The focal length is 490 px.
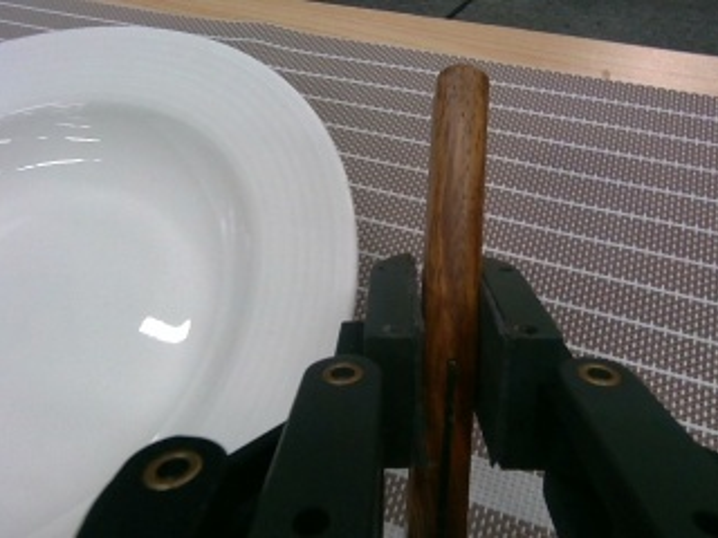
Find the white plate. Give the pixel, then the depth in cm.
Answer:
[295,169], 14.4 cm

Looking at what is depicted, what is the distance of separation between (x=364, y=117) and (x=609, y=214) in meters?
0.098

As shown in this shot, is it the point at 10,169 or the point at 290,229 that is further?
the point at 10,169

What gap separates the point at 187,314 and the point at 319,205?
5.6 centimetres

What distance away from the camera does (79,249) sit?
17.4 centimetres

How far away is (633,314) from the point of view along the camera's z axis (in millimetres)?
138

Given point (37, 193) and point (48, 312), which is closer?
point (48, 312)

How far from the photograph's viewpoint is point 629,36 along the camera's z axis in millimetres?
1088

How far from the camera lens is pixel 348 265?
122 mm

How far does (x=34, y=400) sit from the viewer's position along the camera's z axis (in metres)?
0.150

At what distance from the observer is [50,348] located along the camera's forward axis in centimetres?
15.7

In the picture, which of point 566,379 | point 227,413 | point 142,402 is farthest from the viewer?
point 142,402

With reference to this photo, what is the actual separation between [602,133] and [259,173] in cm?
12.2

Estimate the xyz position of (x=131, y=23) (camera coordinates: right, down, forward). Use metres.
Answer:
(-0.112, -0.122, 0.249)

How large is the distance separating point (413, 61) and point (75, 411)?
17.5 centimetres

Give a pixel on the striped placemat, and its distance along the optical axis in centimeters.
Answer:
(651, 191), 15.6 centimeters

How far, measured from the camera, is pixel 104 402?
14.5 cm

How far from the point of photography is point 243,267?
145 mm

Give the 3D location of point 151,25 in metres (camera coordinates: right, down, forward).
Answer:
(-0.101, -0.119, 0.246)
